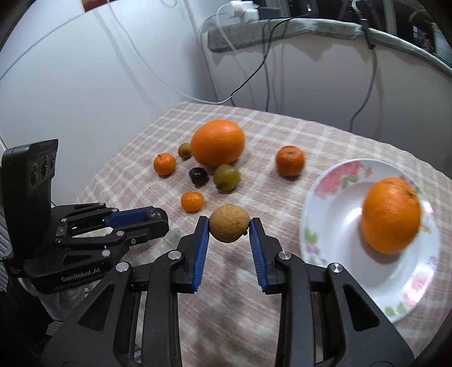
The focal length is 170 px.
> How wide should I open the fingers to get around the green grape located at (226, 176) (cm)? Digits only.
3.2
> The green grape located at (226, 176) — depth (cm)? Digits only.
20.6
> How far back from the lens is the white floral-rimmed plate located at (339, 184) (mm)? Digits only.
158
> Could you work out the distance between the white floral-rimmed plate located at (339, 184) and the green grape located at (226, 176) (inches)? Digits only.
5.1
